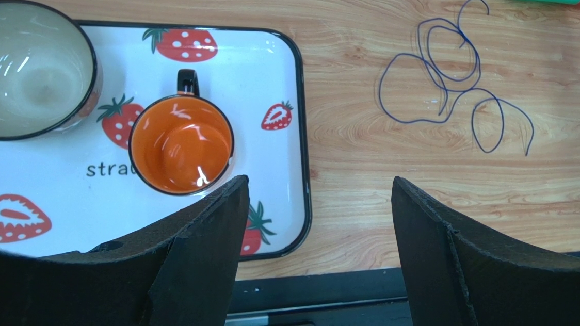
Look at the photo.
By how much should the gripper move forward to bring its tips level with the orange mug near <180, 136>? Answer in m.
~0.155 meters.
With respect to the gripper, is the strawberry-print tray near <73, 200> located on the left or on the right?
Left.
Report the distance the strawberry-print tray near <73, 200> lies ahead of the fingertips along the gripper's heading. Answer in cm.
~8.9 centimeters.
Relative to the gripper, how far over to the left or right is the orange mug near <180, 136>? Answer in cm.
15.4 centimeters to the left.
